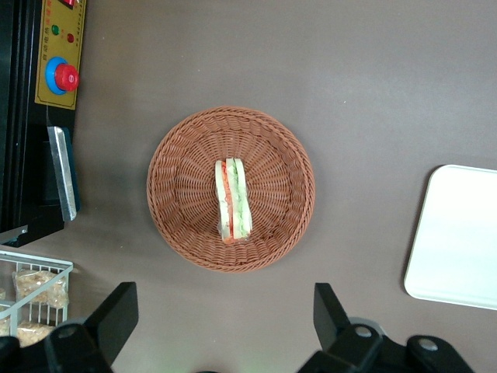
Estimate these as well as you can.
To aim at the round reddish-brown basket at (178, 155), where should the TCP go, across and up or down? (Unit: cm) A rough figure will do.
12 to the left / 5 up

From the fingertips, how far forward (along the gripper axis) is the round reddish-brown basket? (Unit: cm) A rough figure will do. Just the number.
41

How far is the sandwich from where the fingertips are? (Unit: cm) A rough figure will do. Just the number.
33

